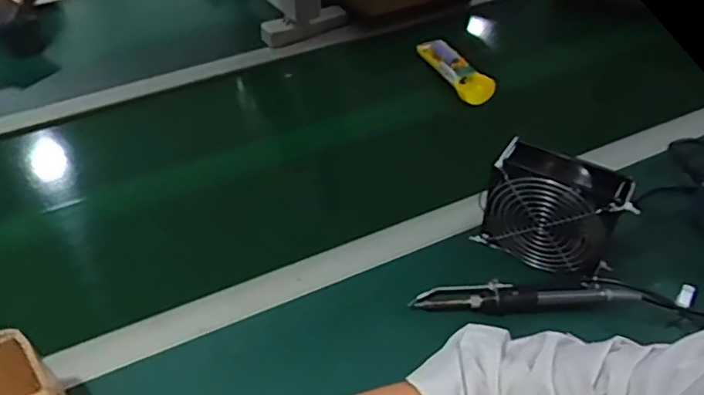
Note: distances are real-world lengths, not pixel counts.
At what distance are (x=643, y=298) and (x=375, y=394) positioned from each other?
12.22 inches

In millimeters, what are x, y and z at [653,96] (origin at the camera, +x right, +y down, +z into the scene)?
(509, -171, 1023)

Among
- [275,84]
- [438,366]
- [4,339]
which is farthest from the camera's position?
[275,84]

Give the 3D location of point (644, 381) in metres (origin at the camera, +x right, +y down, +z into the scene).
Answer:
(0.151, 0.095, 0.313)

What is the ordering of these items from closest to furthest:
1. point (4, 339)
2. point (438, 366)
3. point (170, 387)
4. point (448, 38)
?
point (438, 366) → point (4, 339) → point (170, 387) → point (448, 38)

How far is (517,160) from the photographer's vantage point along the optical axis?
0.555 meters

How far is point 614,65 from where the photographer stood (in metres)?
0.894

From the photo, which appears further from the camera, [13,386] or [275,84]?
[275,84]

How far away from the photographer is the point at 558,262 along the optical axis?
0.589m

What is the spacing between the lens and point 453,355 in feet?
1.289

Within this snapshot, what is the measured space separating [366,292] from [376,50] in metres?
0.484

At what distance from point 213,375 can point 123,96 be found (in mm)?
570

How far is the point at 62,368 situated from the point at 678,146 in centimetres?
66.6

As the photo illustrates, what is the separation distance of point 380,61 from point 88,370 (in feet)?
2.013

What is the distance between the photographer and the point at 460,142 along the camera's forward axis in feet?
3.015

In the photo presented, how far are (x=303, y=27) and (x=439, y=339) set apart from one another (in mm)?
582

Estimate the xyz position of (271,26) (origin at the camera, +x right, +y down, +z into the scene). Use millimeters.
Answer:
(-127, -270, 957)

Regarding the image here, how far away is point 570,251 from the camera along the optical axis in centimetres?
57.3

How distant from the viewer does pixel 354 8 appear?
982mm

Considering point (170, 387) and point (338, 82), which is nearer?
point (170, 387)

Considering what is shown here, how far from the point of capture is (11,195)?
135.6 cm

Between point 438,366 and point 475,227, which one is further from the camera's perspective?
point 475,227

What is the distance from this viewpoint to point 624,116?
106.4cm
